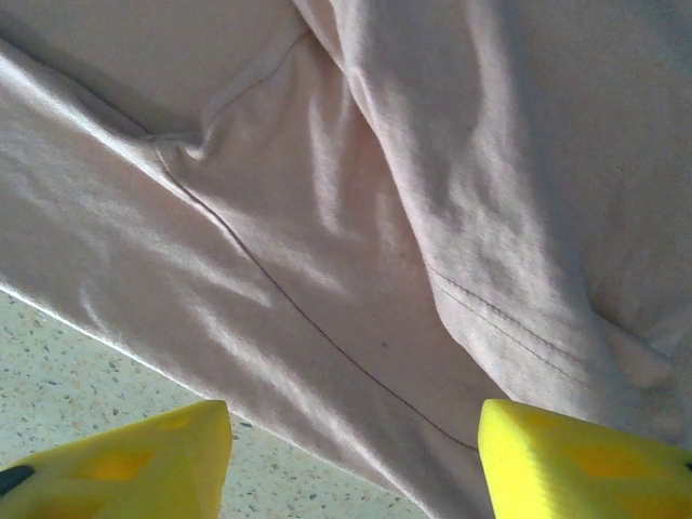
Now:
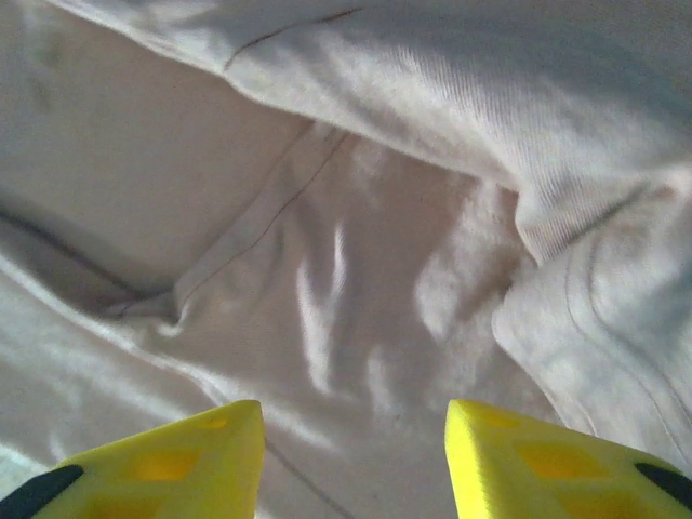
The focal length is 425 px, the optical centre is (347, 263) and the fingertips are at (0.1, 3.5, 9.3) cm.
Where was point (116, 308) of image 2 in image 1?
[147, 137]
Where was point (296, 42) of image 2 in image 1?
out of view
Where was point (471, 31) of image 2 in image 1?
out of view
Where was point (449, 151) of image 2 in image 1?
out of view
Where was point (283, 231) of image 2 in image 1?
[297, 63]
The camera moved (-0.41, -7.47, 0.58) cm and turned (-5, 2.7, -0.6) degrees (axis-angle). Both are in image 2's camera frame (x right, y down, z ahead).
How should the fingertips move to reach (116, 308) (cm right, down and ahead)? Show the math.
In image 1: (147, 137)
Lens distortion: small
Without the rotation = (147, 137) rotated by (5, -2.7, 0.6) degrees = (117, 89)
Shift in y = 89 - 308 = -219 px
Pixels from centre = 89 - 263 = -174 px
Depth = (focal length · move down - pixels from centre · move ahead) / shift = (425 · (-7.47) - (-174) · 0.58) / (-219) = (-3174.75 - (-100.92)) / (-219) = -3073.83 / (-219) = 14.0 cm
Right of the camera = (x - centre x) · depth / focal length = (116 - 347) · 14.0 / 425 = -7.6 cm
Down from the camera = (y - centre y) · depth / focal length = (308 - 263) · 14.0 / 425 = 1.5 cm
From the fingertips = (right, down, depth) - fingertips = (-7.6, 1.5, 14.0) - (0.1, 3.5, 9.3) = (-7.7, -2.0, 4.7) cm
Between the fingers? no
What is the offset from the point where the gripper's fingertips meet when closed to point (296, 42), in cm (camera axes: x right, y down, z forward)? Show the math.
In image 1: out of view, so can't triangulate
Depth by eye ≈ 10.5 cm
Right of the camera = (x - centre x) · depth / focal length = (296 - 347) · 10.5 / 425 = -1.3 cm
Down from the camera = (y - centre y) · depth / focal length = (42 - 263) · 10.5 / 425 = -5.5 cm
From the fingertips = (right, down, depth) - fingertips = (-1.3, -5.5, 10.5) - (0.1, 3.5, 9.3) = (-1.4, -9.0, 1.2) cm
Between the fingers? no
